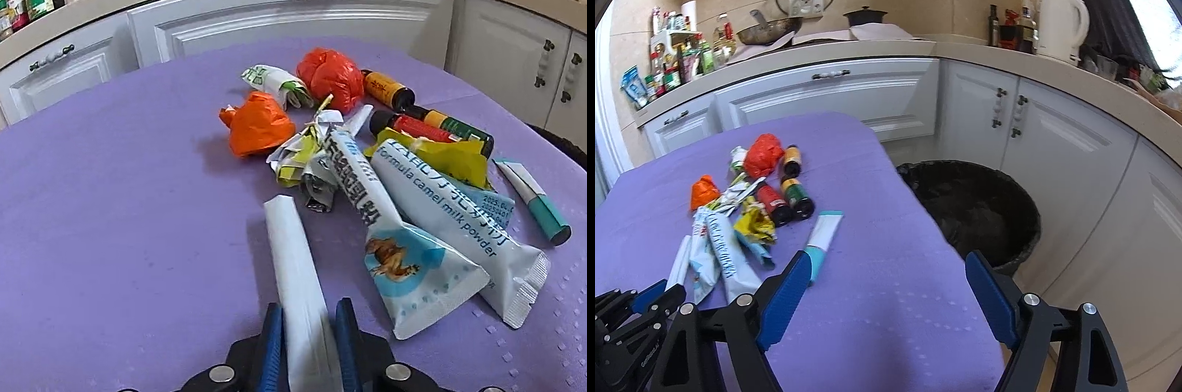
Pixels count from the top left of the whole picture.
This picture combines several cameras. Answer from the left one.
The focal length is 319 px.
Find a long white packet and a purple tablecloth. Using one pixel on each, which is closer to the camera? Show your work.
Long white packet: at (291, 260), depth ≈ 12.8 cm
Purple tablecloth: at (70, 223), depth ≈ 16.6 cm
Depths: 12.8 < 16.6
Closer to the camera: long white packet
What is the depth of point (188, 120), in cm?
24.8
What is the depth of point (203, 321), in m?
0.12
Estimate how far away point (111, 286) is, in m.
0.13
